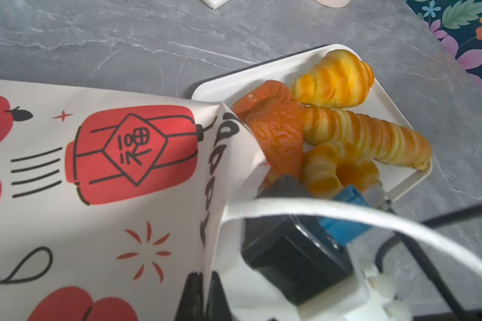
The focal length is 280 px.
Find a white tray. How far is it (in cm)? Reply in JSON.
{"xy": [228, 87], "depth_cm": 36.6}
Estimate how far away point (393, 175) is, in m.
0.378
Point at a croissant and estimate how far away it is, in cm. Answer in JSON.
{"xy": [336, 84], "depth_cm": 36.8}
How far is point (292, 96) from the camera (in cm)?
34.2
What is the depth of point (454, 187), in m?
0.399
